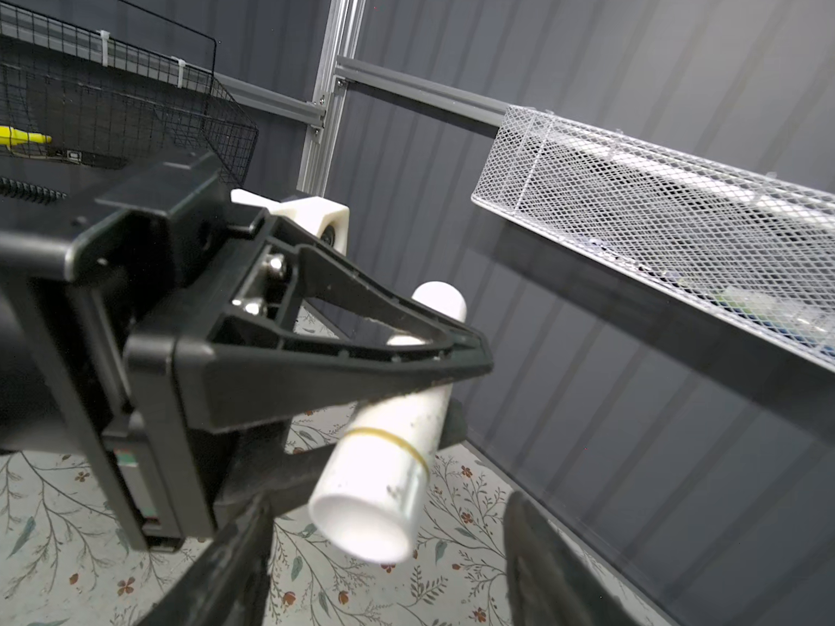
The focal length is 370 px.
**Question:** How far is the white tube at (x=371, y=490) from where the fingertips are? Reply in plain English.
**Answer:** The gap between the jaw tips and the white tube at (x=371, y=490) is about 2.1cm.

